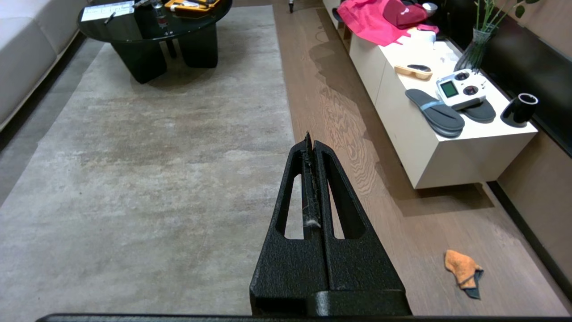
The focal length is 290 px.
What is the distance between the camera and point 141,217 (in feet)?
4.251

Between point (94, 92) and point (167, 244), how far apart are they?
4.423 ft

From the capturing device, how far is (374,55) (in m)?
1.534

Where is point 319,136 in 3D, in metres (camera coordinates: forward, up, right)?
(1.605, 0.174, 0.187)

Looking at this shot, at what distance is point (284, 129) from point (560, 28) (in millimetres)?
1195

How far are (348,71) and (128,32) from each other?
138.1 centimetres

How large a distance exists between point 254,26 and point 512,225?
7.590ft

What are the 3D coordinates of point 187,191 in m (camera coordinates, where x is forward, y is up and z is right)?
(1.380, -0.116, -0.470)

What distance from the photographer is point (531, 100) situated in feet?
3.300

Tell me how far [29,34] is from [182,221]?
1.593 m

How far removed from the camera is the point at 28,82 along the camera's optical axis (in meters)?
1.725

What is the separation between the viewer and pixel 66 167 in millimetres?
1495

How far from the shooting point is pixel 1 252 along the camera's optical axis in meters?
1.207

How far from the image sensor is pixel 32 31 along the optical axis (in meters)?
1.764

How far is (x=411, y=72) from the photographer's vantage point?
4.092 feet

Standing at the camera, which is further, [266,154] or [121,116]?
[121,116]

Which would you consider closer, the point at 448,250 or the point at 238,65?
the point at 448,250

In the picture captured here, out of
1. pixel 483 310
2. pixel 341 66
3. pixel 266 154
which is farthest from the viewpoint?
pixel 341 66

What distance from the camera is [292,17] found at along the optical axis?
2.576m

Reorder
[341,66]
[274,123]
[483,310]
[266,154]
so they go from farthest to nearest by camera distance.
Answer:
[341,66] > [274,123] > [266,154] > [483,310]

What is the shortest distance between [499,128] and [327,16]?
6.592 feet

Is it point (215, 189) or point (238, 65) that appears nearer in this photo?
point (215, 189)

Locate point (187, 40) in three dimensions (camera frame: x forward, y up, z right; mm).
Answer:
(1920, 854, -659)
